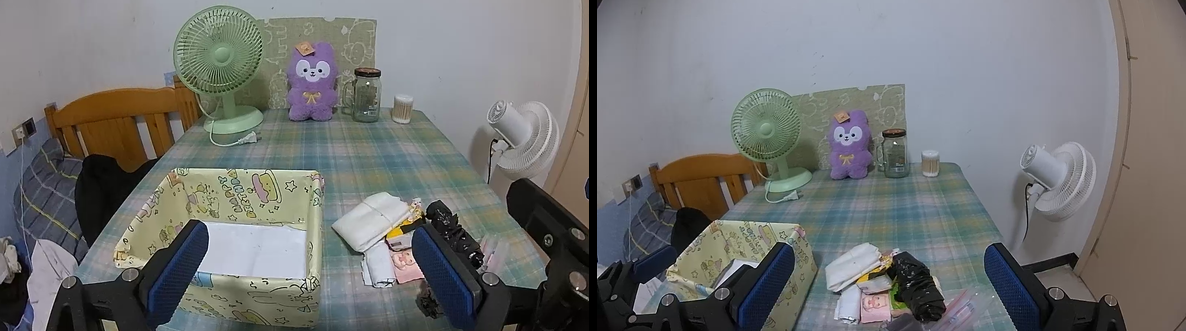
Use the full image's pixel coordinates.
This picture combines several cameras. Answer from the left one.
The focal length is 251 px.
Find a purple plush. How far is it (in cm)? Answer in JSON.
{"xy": [311, 82], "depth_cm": 63.7}
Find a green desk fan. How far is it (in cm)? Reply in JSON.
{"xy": [221, 65], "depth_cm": 50.2}
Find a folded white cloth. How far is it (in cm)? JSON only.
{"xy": [373, 219], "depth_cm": 29.7}
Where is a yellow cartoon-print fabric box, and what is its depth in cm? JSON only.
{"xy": [232, 196], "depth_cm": 30.5}
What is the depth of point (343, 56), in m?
0.696
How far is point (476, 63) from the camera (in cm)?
67.7
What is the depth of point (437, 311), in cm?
19.2
